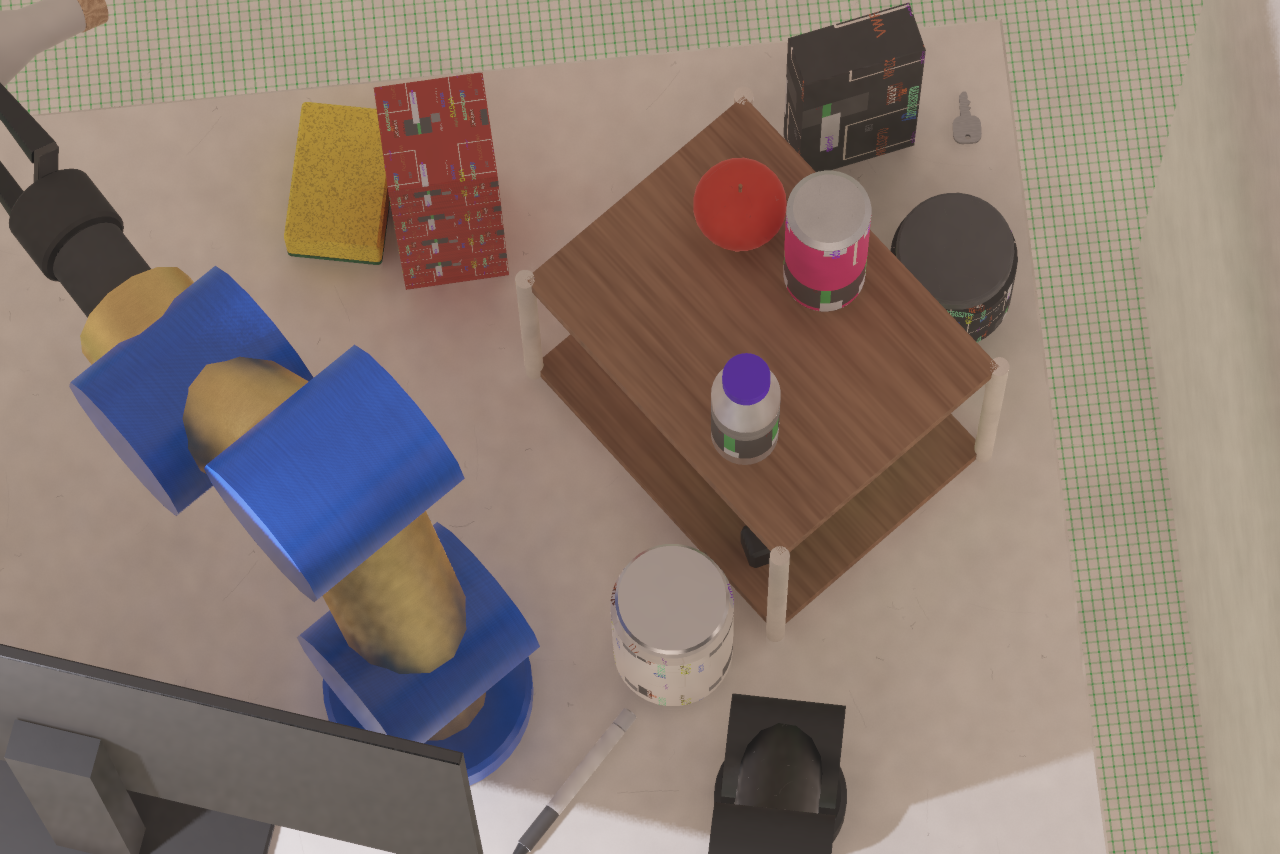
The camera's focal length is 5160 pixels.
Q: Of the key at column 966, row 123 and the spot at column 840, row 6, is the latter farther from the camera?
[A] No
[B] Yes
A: [B] Yes
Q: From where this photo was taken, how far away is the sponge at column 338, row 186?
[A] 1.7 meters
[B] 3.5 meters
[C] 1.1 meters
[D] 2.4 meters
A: [B] 3.5 meters
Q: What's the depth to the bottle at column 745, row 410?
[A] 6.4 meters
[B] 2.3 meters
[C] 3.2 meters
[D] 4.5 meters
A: [C] 3.2 meters
